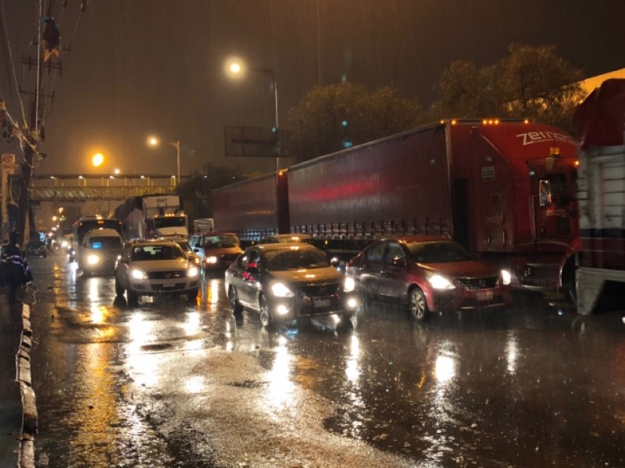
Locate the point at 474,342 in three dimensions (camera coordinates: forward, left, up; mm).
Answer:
(9633, -2476, -1664)

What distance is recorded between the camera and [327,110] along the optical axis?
3438 cm

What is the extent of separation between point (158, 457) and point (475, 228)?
10.3 meters

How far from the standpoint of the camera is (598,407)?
6168 millimetres

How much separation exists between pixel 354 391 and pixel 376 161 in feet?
38.6

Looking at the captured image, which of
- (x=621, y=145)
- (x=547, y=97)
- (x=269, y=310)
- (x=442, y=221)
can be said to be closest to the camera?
(x=621, y=145)

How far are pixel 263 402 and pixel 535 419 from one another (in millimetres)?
2691

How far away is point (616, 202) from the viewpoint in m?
8.09

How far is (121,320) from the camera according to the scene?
13023 mm

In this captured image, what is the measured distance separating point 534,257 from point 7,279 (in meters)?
12.5

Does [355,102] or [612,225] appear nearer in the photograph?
[612,225]

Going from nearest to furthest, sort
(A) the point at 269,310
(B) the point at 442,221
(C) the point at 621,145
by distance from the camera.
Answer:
1. (C) the point at 621,145
2. (A) the point at 269,310
3. (B) the point at 442,221

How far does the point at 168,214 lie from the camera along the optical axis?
1572 inches

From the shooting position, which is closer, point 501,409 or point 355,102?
point 501,409

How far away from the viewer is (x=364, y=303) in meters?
13.7

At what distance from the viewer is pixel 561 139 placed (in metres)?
13.8

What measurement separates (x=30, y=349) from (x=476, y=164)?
9.65 meters

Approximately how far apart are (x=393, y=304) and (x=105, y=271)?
17384mm

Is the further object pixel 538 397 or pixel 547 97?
pixel 547 97

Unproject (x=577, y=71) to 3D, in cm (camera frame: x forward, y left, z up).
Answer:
(2531, -1064, 654)

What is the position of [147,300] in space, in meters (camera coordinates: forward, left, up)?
(16.98, 4.45, -1.80)

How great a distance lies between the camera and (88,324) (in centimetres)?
1273

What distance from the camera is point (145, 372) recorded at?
8219 mm
